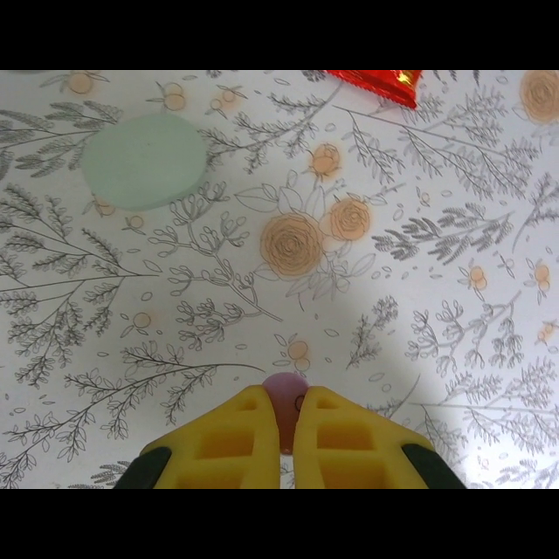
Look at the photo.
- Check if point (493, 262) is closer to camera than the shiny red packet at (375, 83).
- no
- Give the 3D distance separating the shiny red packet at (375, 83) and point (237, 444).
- about 21.2 centimetres
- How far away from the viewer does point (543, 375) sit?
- about 26.0 centimetres
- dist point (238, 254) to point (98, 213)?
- about 7.9 centimetres
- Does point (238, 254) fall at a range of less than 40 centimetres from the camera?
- yes
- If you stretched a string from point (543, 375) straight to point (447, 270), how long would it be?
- about 12.1 centimetres
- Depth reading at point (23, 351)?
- about 17.9 centimetres
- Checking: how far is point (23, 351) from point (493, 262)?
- about 30.1 centimetres
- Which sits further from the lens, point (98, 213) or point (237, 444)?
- point (98, 213)
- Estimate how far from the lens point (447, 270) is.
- about 23.4 centimetres
